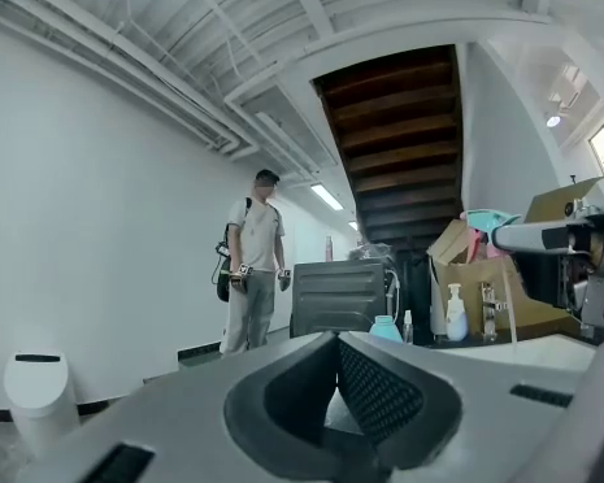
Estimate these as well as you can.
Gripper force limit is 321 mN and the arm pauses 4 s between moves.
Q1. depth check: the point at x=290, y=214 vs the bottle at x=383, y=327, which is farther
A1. the point at x=290, y=214

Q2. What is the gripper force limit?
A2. 321 mN

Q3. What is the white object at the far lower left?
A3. A bin-like container with a dark slot on top

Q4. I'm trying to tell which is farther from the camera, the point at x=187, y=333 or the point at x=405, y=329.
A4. the point at x=187, y=333

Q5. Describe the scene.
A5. A person in a cap, light T-shirt and grey trousers stands by a white wall in an indoor space with exposed pipes overhead. Dark wooden stairs rise above, and a dark boxy unit, several bottles and cardboard boxes sit to the right. Black gripper jaws fill the bottom foreground.

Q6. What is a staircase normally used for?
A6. Moving between floors

